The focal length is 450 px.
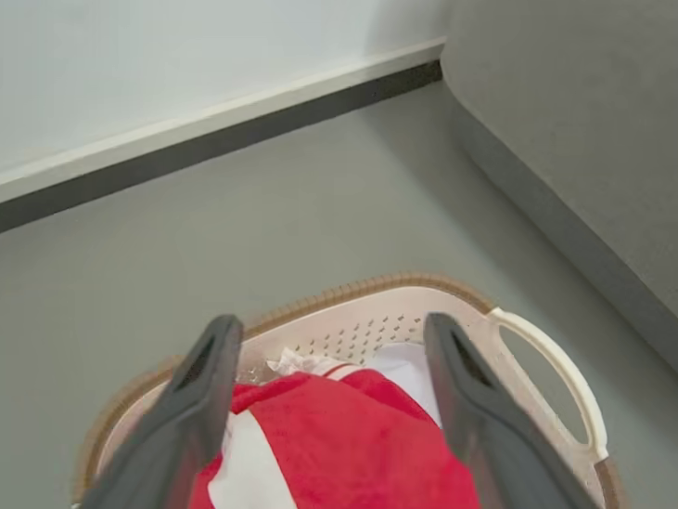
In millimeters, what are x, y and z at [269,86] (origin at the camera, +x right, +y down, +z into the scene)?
(-85, -206, 572)

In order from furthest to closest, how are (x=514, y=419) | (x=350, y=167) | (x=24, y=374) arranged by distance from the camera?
(x=350, y=167), (x=24, y=374), (x=514, y=419)

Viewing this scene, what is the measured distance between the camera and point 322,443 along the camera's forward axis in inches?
10.29

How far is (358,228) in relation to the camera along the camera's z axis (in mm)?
562

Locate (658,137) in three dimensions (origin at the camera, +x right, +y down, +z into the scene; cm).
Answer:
(25.3, -9.2, 36.8)

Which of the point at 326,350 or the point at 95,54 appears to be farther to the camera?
the point at 95,54

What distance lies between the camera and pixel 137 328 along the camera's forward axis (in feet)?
1.49

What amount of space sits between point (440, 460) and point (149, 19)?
0.45 metres

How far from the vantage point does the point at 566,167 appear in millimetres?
447

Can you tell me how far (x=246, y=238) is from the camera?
534 millimetres

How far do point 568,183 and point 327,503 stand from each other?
374 mm

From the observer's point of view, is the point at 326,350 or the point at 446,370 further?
the point at 326,350

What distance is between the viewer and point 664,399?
0.48 metres

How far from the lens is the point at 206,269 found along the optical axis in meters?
0.50

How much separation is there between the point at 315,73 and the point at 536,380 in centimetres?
45.2

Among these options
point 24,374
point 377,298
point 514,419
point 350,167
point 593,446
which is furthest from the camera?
point 350,167

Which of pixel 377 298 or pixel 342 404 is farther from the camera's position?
pixel 377 298

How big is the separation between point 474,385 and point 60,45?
0.47m

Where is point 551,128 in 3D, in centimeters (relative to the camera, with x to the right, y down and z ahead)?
(20.3, -12.0, 44.8)

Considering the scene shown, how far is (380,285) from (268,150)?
348 millimetres

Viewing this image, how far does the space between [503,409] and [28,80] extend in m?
0.49

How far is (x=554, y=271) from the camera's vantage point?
1.818ft

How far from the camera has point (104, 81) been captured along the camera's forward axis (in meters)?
0.45
